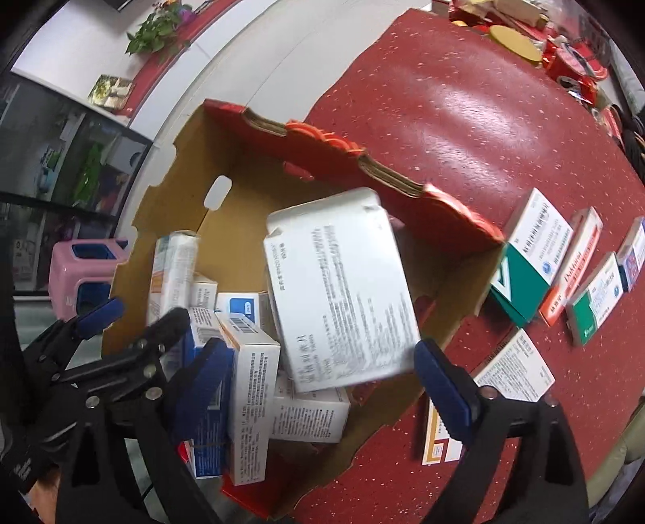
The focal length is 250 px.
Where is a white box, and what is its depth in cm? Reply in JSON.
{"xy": [346, 323], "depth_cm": 13.2}
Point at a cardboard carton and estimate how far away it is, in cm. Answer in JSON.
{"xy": [451, 252], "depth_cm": 18.8}
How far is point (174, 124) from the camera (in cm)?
118.2
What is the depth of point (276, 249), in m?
0.142
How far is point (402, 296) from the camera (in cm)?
12.8
